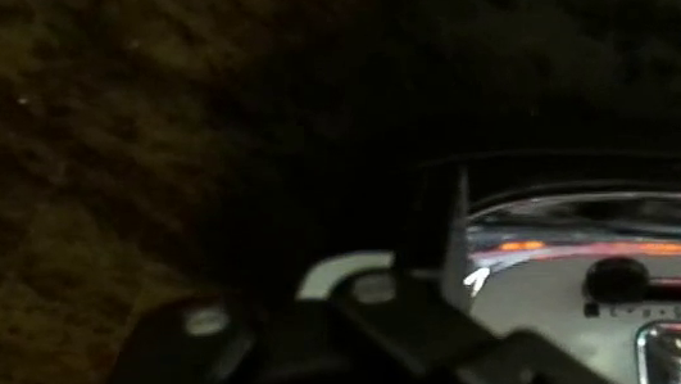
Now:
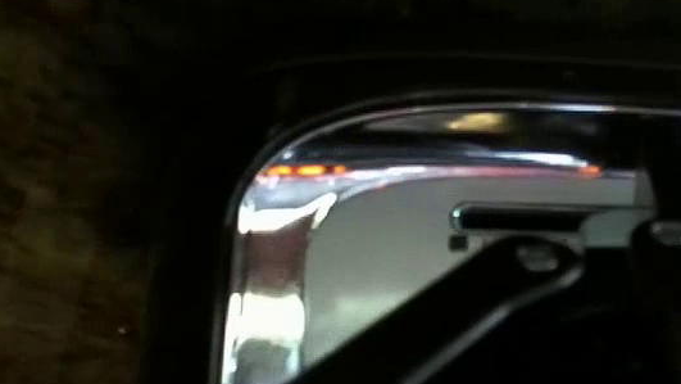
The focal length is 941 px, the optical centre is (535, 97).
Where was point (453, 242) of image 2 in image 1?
[587, 308]
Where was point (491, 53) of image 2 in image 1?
[611, 148]
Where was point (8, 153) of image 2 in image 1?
[193, 229]
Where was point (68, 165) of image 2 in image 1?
[241, 239]
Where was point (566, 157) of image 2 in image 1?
[677, 237]
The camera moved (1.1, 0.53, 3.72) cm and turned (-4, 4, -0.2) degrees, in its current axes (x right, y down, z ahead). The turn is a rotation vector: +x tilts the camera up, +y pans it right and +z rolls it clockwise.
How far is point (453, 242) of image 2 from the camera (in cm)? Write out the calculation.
Match in image 1: (587, 308)
Lens distortion: small
Corrected for the turn = (587, 308) rotated by (4, -4, 0.2) degrees = (520, 240)
Shift in x = 520 − 453 = 67 px
Pixels from centre = 520 − 535 = -15 px
Depth = (focal length × move right − pixels from centre × move ahead) ÷ shift = (941 × 1.1 − (-15) × 3.72) ÷ 67 = (1035.1 − (-55.8)) ÷ 67 = 1090.9 ÷ 67 = 16.3 cm
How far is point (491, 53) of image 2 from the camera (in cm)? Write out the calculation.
Match in image 1: (611, 148)
Lens distortion: small
Corrected for the turn = (611, 148) rotated by (4, -4, 0.2) degrees = (545, 82)
Shift in x = 545 − 491 = 54 px
Pixels from centre = 545 − 535 = 10 px
Depth = (focal length × move right − pixels from centre × move ahead) ÷ shift = (941 × 1.1 − 10 × 3.72) ÷ 54 = (1035.1 − 37.2) ÷ 54 = 997.9 ÷ 54 = 18.5 cm
